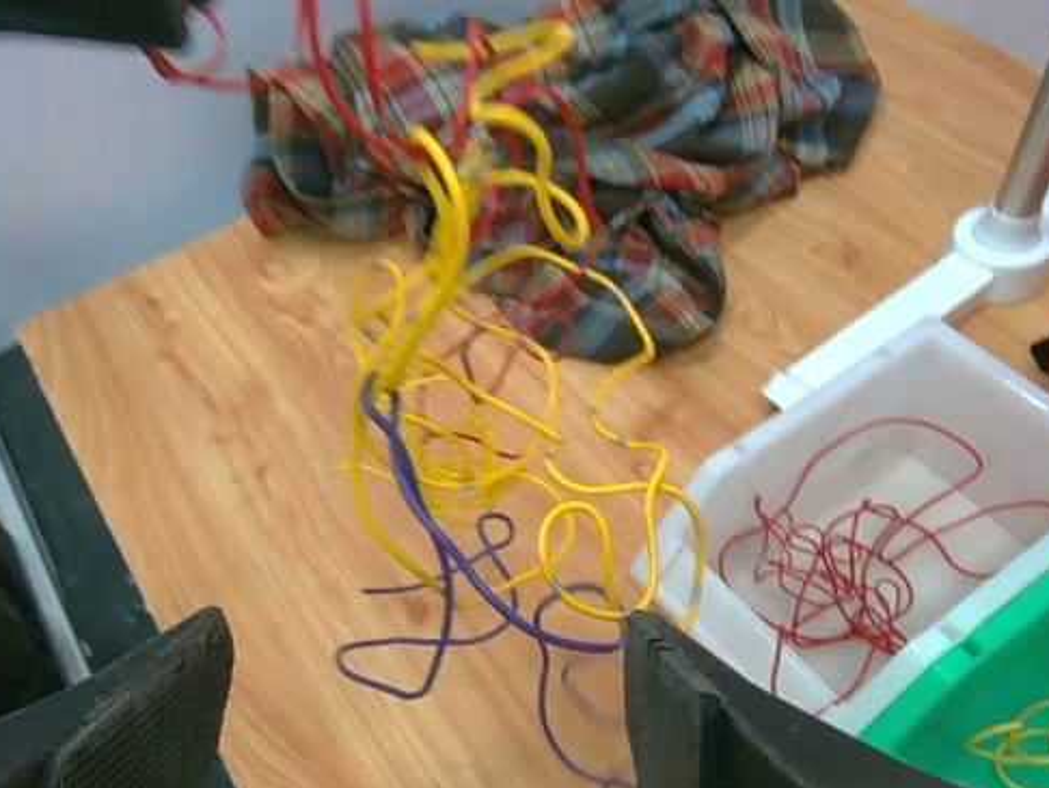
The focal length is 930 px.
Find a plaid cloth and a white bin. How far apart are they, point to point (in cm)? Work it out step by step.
Plaid cloth: pixel (719, 87), depth ≈ 57.2 cm
White bin: pixel (929, 378), depth ≈ 43.2 cm
Gap across the image ≈ 21.0 cm
Depth gap = 57.2 - 43.2 = 14.0 cm
Total distance = √(gap across the image² + depth gap²) = √(21.0² + 14.0²) = 25.2 cm
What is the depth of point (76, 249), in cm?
65.0
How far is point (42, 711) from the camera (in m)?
0.100
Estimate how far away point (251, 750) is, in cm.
43.2
